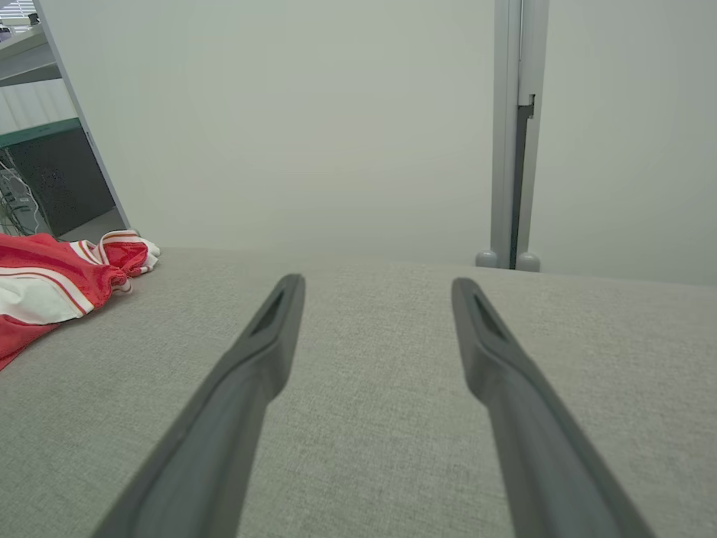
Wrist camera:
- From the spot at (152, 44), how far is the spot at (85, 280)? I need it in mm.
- 591 millimetres.
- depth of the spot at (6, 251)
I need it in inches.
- 15.6 inches.
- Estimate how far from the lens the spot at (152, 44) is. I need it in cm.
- 74.7 centimetres.
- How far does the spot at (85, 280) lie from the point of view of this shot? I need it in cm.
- 39.6 centimetres.
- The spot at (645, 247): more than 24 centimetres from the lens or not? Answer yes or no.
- Yes.
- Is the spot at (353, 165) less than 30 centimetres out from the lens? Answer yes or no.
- No.
